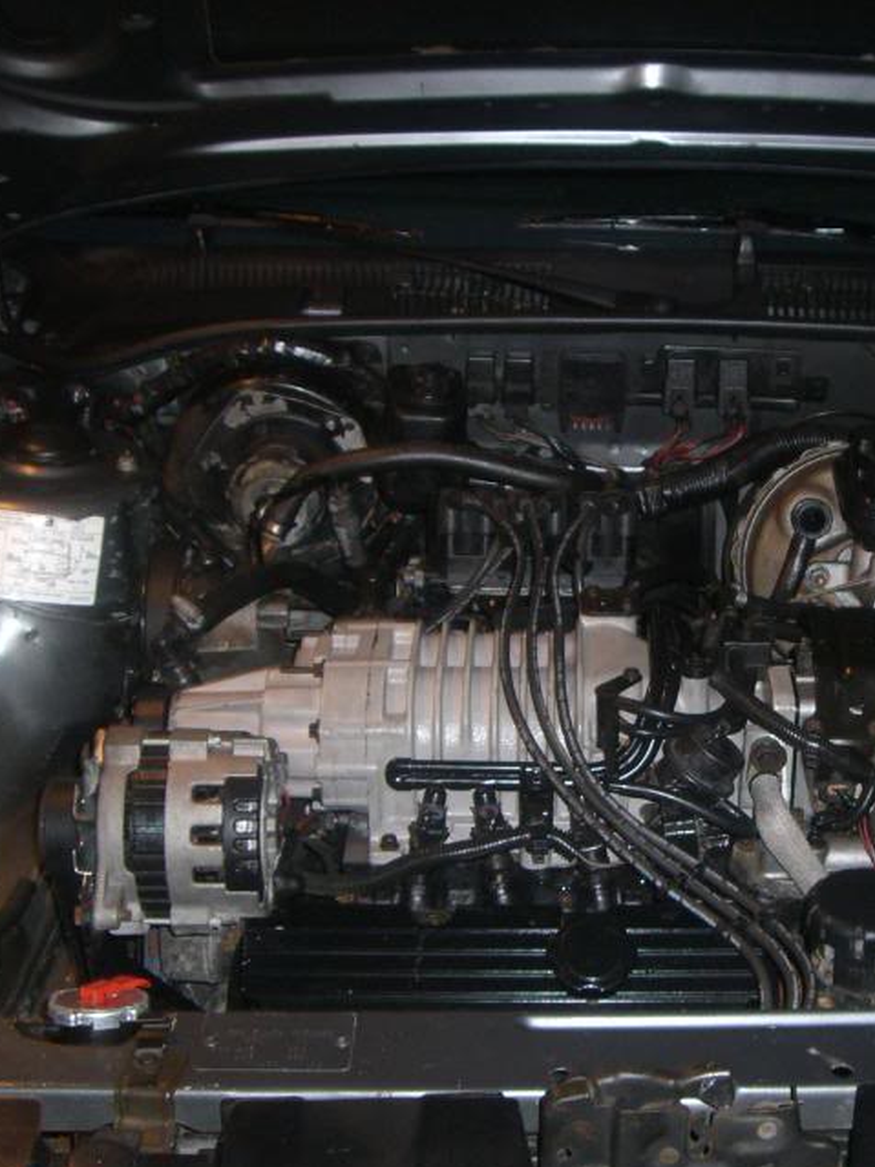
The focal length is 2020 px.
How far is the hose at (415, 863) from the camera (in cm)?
143.0
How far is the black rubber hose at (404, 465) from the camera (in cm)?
169.0
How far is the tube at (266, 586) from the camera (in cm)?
163.0
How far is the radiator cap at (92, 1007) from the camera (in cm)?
128.5
